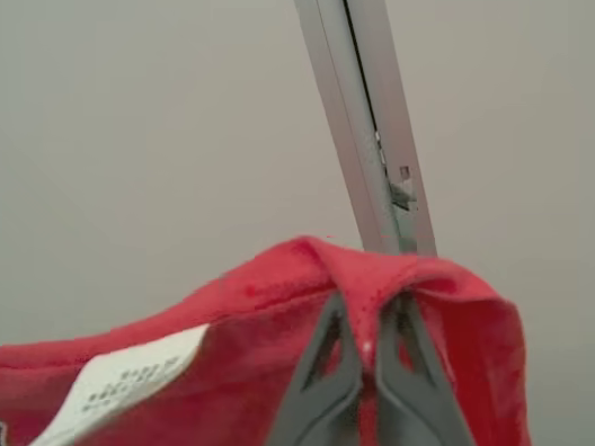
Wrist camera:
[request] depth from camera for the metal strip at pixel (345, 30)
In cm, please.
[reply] 46.4 cm
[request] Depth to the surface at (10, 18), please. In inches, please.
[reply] 21.8 in
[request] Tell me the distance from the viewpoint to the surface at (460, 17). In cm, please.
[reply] 42.6 cm
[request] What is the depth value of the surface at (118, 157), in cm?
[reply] 57.3 cm
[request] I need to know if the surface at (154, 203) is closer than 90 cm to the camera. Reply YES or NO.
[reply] YES
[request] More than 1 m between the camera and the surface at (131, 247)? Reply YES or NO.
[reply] NO
